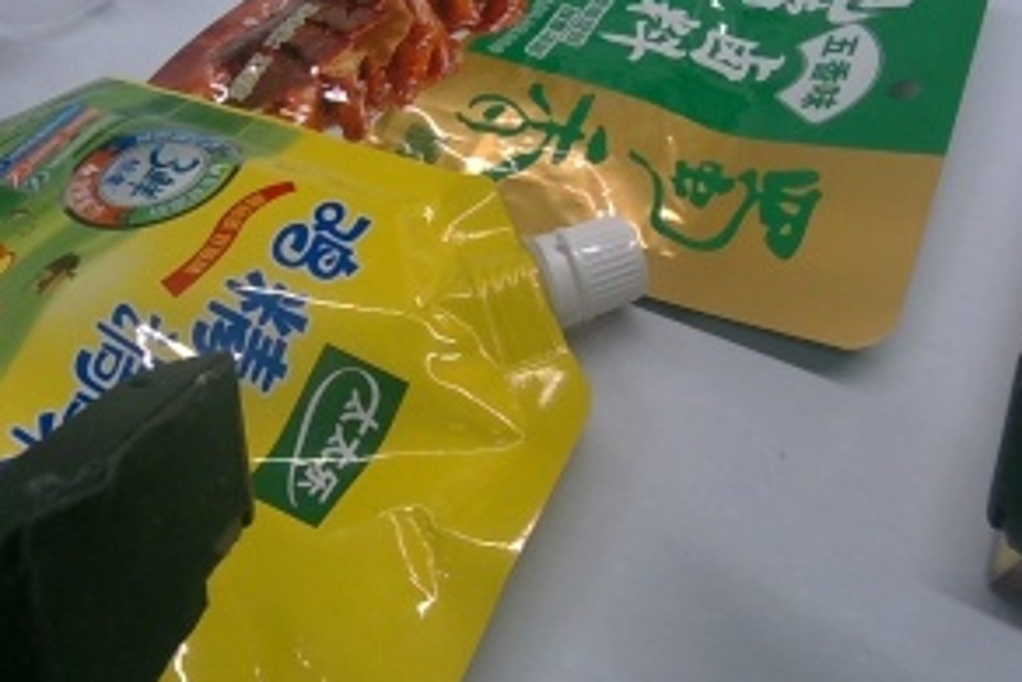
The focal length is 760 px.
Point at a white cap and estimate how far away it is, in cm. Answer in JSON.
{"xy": [593, 257], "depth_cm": 15.8}
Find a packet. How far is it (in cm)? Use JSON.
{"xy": [684, 71], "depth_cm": 21.3}
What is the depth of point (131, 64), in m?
0.251
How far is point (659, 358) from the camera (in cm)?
16.9
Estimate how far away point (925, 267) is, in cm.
17.9
